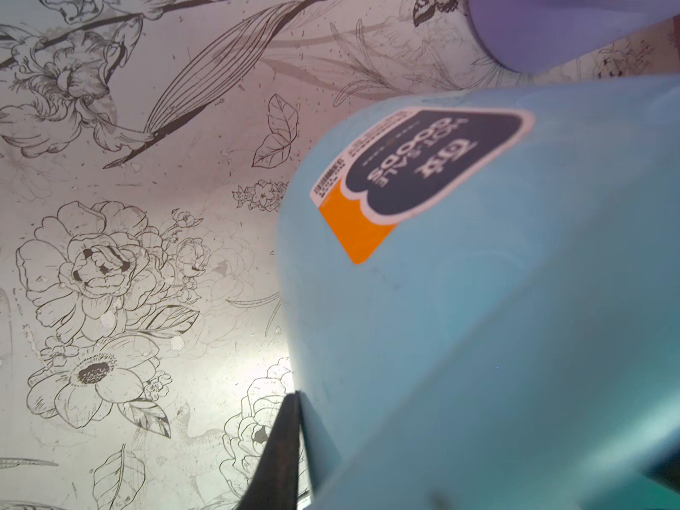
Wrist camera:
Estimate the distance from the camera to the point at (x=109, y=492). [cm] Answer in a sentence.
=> From the lens, the point at (x=109, y=492) is about 22.9 centimetres away.
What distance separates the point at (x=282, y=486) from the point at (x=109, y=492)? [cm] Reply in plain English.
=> Straight-line distance, the point at (x=282, y=486) to the point at (x=109, y=492): 28.5 centimetres.
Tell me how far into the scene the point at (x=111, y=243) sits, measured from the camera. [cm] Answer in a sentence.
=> The distance between the lens and the point at (x=111, y=243) is 21.9 centimetres.
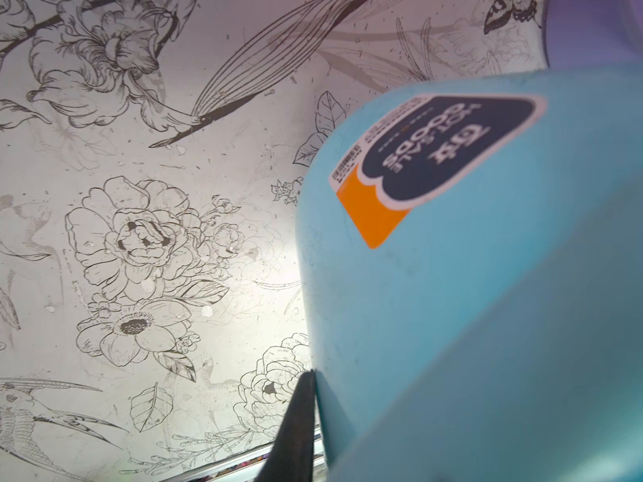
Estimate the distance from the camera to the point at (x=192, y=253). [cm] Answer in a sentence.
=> From the lens, the point at (x=192, y=253) is about 25.5 centimetres away.
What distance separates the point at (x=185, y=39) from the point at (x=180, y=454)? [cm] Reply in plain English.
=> Straight-line distance, the point at (x=185, y=39) to the point at (x=180, y=454): 38.9 centimetres.
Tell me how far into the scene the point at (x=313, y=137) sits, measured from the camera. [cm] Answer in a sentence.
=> The distance between the lens and the point at (x=313, y=137) is 24.7 centimetres.
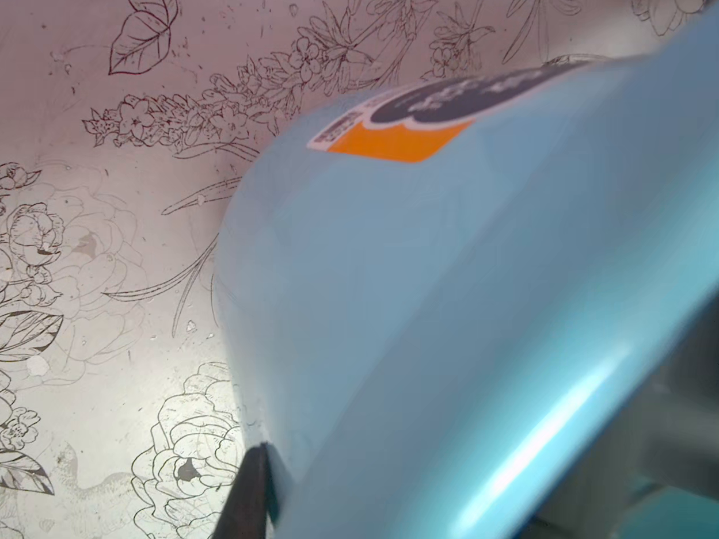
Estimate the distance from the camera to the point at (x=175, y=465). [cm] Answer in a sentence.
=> From the lens, the point at (x=175, y=465) is about 24.3 centimetres away.
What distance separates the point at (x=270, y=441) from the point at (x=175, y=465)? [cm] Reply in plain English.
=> Straight-line distance, the point at (x=270, y=441) to the point at (x=175, y=465): 20.1 centimetres.
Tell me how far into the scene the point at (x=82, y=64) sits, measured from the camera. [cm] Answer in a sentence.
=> The distance between the lens and the point at (x=82, y=64) is 18.0 centimetres.
